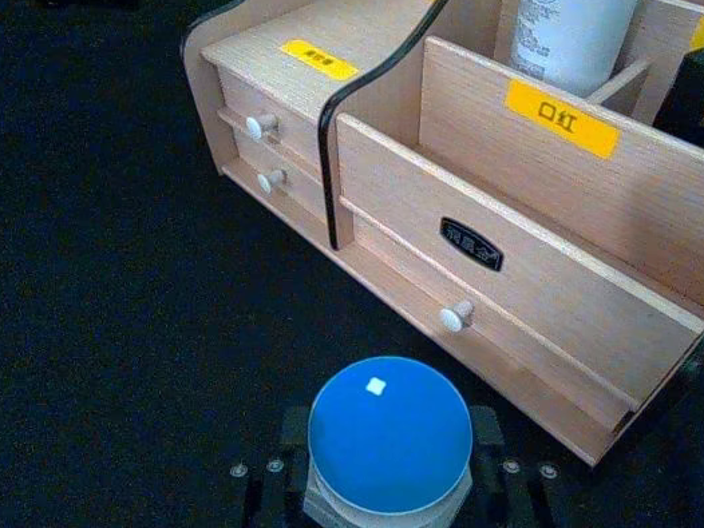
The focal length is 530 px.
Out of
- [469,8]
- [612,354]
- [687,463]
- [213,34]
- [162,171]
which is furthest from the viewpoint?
[162,171]

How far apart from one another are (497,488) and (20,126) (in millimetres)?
420

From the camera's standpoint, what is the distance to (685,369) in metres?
0.147

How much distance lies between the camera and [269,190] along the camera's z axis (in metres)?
0.308

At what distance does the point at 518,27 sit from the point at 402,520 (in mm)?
197

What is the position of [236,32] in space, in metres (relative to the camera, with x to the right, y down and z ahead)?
(-0.065, -0.130, 0.296)

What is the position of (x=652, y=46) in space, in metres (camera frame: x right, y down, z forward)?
(0.131, -0.095, 0.224)

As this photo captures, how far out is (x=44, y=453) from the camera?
23.1cm

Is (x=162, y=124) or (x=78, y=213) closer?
(x=78, y=213)

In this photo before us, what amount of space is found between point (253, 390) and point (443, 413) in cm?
11.5

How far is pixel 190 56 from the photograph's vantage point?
0.286 m

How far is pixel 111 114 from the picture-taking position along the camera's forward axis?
40.2cm

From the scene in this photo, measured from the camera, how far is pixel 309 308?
0.896ft

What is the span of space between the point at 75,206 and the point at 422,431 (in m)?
0.279

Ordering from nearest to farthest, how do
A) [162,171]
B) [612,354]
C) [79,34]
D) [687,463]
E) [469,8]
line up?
[612,354] → [687,463] → [469,8] → [162,171] → [79,34]

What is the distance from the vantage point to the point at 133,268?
0.298m

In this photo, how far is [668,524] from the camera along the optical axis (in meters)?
0.198

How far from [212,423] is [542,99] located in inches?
7.76

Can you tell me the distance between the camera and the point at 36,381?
0.254m

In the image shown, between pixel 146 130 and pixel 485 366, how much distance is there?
11.57 inches

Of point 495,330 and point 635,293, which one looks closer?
point 635,293

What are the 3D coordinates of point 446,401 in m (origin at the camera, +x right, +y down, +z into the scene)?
(0.029, 0.042, 0.159)
